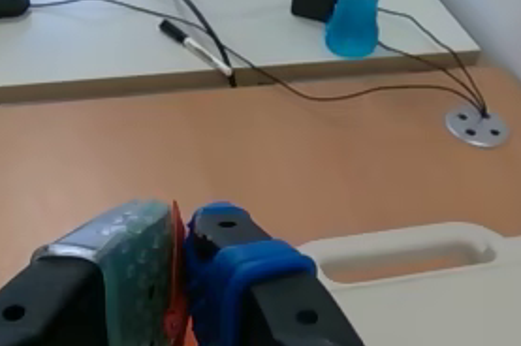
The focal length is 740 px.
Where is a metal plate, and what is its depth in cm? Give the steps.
Location: (488, 132)
Endpoints: (446, 117), (508, 138)
Span in the image = √((508 - 446)² + (138 - 117)²) = 65 px
Physical span ≈ 7.4 cm
Distance = focal length × physical span / span in the image = 740 × 7.4 / 65 = 84.2 cm
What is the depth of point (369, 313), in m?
0.374
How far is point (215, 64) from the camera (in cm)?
89.1
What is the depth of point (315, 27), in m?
0.972
